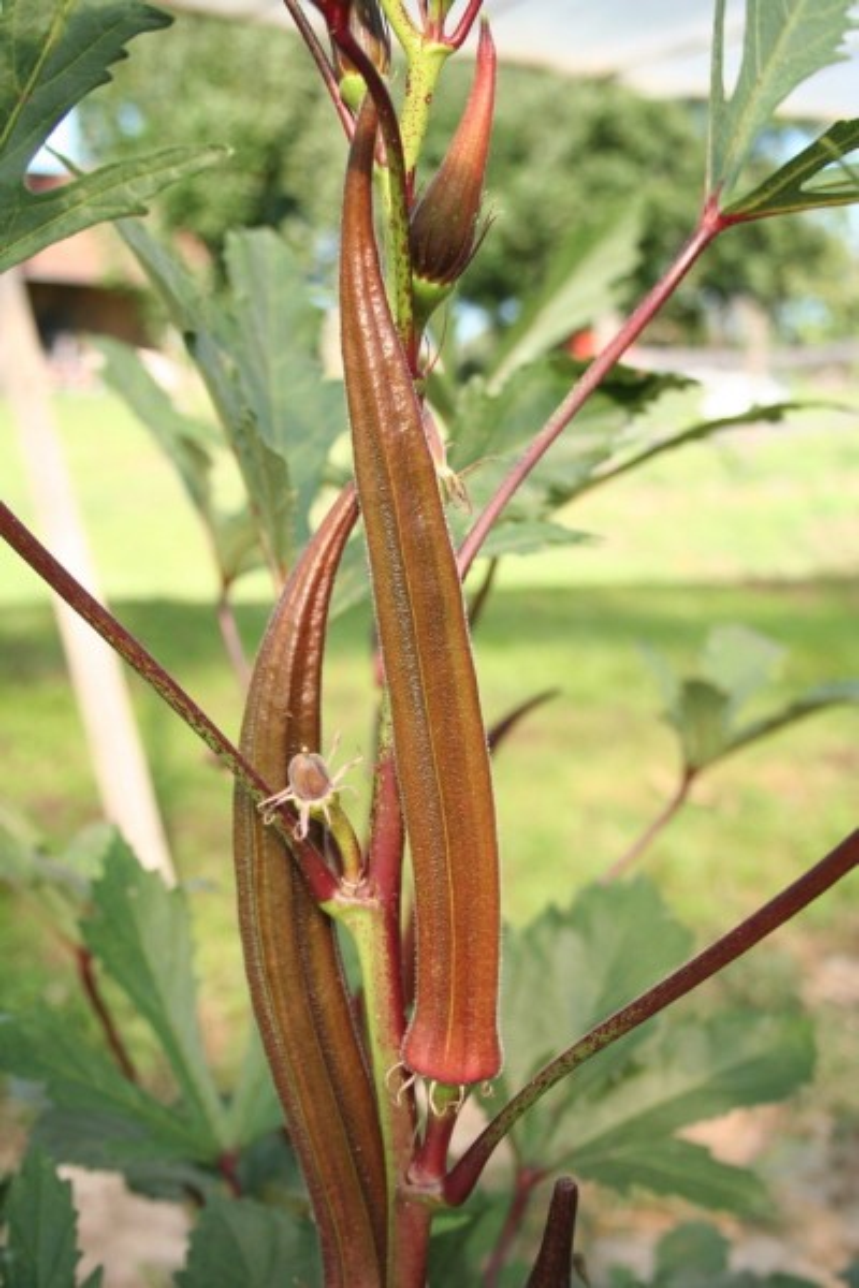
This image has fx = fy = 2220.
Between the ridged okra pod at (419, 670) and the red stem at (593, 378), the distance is 74 mm.
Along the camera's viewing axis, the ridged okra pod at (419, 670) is 375 mm out.
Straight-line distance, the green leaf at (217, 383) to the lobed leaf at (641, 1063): 229 mm.
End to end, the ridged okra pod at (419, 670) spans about 165 mm.
